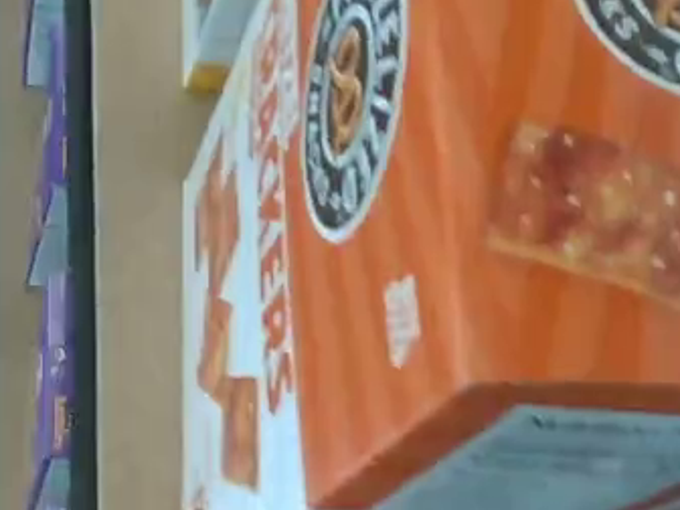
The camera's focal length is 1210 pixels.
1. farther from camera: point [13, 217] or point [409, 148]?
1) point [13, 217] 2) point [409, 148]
1) point [13, 217]
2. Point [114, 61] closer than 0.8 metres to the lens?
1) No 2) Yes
2) Yes
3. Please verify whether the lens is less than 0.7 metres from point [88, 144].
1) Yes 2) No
1) Yes
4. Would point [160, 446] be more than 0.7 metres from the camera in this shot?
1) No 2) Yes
1) No
